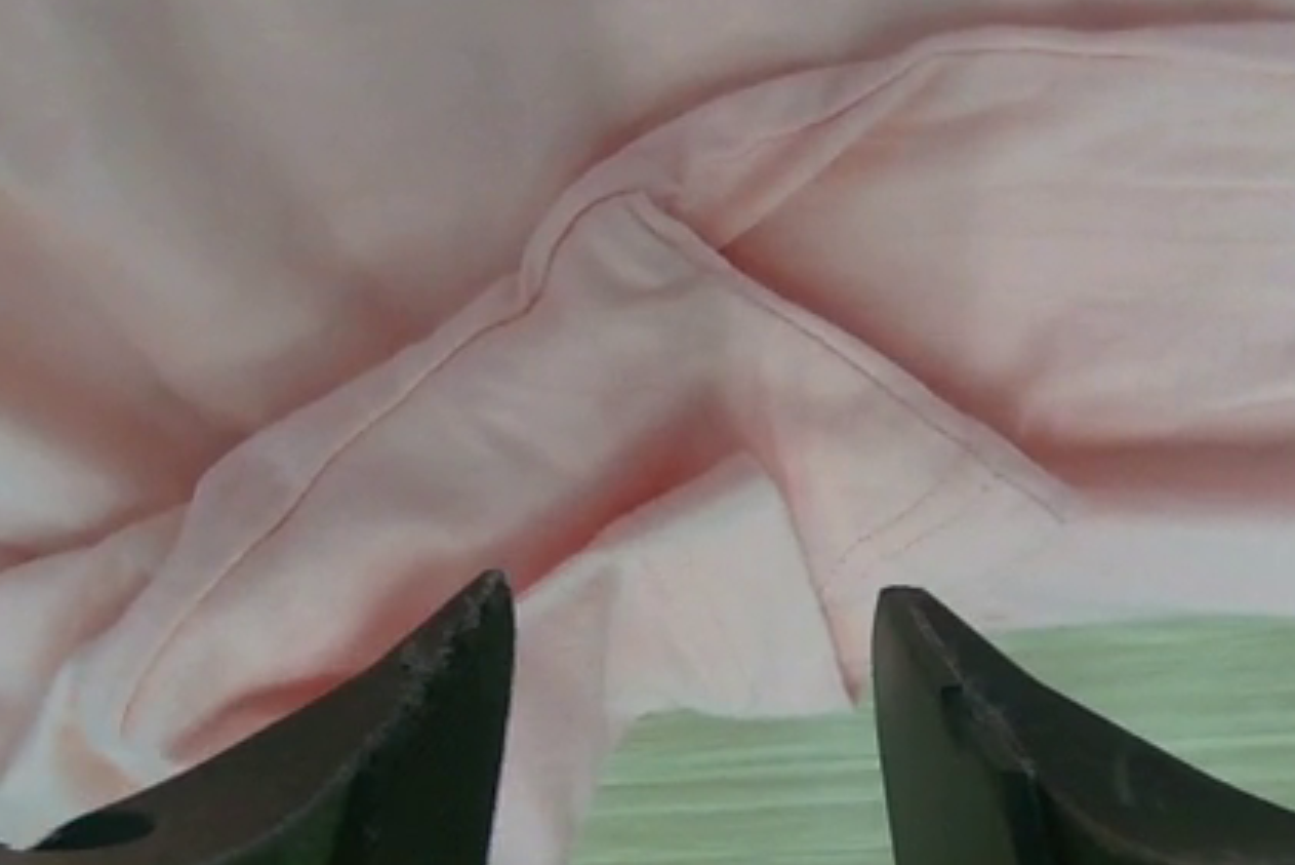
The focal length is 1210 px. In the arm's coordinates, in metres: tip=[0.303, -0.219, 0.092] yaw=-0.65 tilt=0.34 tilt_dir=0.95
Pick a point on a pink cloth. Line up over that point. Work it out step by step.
Pink cloth: pixel (189, 330)
Going straight down, the gripper lands at: (709, 345)
Error right in the image ≈ -0.095 m
Error up in the image ≈ -0.001 m
Image right, in the arm's axes = (cos(yaw), sin(yaw)) = (cos(-0.65), sin(-0.65)) = (0.796, -0.605)
Image up, in the arm's axes = (-sin(yaw), cos(yaw)) = (0.605, 0.796)
Move = error right · image right + error up · image up = -0.095 · (0.796, -0.605) + (-0.001) · (0.605, 0.796) = (-0.076, 0.057) m
New position = tip + move = (0.303, -0.219) + (-0.076, 0.057) = (0.227, -0.162) m
Distance to move = √((-0.076)² + 0.057²) = 0.095 m
Lined up already (within 0.02 m)? 0.095 ≥ 0.02, so no
